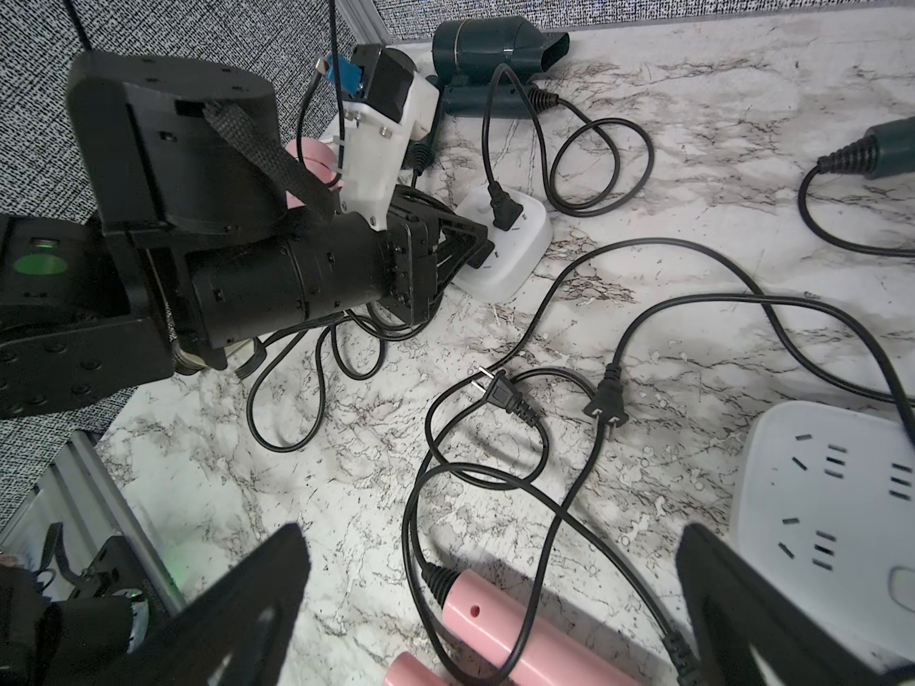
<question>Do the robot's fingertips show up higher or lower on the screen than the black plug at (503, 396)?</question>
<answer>lower</answer>
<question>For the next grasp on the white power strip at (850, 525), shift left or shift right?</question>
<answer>right</answer>
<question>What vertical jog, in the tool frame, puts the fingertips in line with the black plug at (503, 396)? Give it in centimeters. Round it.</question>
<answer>9 cm down</answer>
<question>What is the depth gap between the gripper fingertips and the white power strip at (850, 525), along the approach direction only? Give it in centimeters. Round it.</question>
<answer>7 cm</answer>
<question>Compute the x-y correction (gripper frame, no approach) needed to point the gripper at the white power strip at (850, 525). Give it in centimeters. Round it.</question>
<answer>17 cm right, 8 cm down</answer>
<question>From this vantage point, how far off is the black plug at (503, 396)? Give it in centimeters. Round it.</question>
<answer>30 cm</answer>
